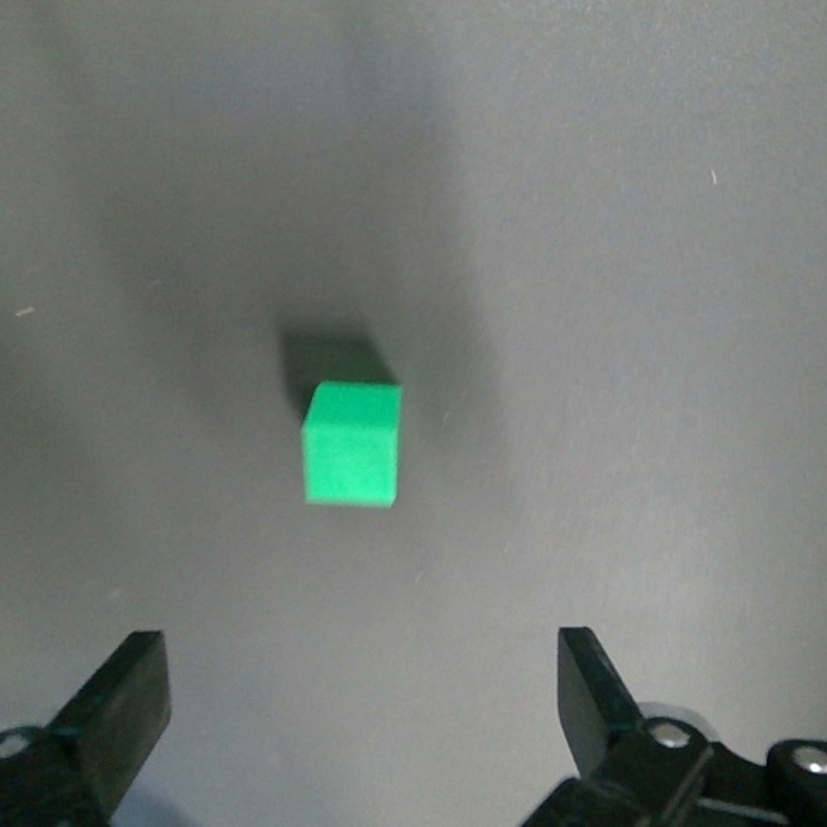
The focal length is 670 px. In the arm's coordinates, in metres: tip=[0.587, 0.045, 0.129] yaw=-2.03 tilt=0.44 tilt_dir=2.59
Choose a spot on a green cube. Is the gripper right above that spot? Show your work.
Green cube: at (354, 421)
Where the gripper would land: (390, 451)
Error right in the image: about -0.013 m
Error up in the image: about 0.010 m
Image right, in the arm's axes = (cos(yaw), sin(yaw)) = (cos(-2.03), sin(-2.03)) = (-0.443, -0.896)
Image up, in the arm's axes = (-sin(yaw), cos(yaw)) = (0.896, -0.443)
Move = error right * image right + error up * image up = -0.013 * (-0.443, -0.896) + 0.010 * (0.896, -0.443) = (0.015, 0.007) m
New position = tip + move = (0.587, 0.045) + (0.015, 0.007) = (0.602, 0.052) m
Length of the move = sqrt(0.015^2 + 0.007^2) = 0.017 m
Lined up (within 0.02 m)? 0.017 < 0.02, so yes
